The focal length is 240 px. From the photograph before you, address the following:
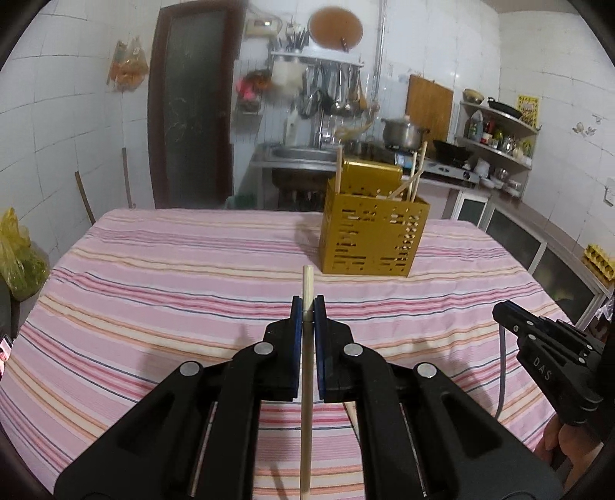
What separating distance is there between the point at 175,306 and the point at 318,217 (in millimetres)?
354

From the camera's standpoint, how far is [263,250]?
39.7 centimetres

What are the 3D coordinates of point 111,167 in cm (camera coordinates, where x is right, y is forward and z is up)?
(-136.4, 116.8, 54.1)

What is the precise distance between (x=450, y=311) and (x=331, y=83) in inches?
57.92

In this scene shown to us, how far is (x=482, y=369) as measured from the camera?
0.210 meters

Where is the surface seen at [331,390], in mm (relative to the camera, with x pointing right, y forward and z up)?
(7, 61, -43)

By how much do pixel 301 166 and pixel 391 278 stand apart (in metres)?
0.781

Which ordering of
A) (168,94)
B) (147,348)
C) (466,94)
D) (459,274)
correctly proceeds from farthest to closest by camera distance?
(466,94) > (168,94) > (459,274) > (147,348)

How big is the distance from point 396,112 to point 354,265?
156.9cm

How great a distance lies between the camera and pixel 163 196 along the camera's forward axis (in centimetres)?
156.6

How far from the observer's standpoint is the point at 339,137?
4.751 feet

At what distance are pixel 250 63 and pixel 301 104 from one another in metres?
0.452

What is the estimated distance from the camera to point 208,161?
1.493m

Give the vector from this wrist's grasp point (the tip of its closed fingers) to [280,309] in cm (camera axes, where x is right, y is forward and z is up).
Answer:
(-3.4, 16.3, -4.6)

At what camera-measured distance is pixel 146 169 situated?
1414 millimetres

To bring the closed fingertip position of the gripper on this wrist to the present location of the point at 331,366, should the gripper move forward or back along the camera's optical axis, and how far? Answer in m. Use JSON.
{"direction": "back", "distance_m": 0.062}

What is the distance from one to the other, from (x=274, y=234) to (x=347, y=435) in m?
0.357

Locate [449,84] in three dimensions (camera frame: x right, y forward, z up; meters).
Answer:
(1.149, 1.324, 1.298)

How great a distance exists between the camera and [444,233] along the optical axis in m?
0.523

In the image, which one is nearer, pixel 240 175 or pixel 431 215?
pixel 431 215

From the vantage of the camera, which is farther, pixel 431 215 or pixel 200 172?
pixel 200 172

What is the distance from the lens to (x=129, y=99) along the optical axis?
3.595ft

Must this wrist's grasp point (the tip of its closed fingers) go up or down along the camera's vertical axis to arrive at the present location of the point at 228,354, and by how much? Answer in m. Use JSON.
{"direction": "down", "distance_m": 0.082}

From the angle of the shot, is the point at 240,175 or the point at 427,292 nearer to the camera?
the point at 427,292

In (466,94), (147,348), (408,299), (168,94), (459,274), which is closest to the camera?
(147,348)

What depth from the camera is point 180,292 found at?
0.289 metres

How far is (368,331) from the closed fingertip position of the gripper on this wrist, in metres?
0.176
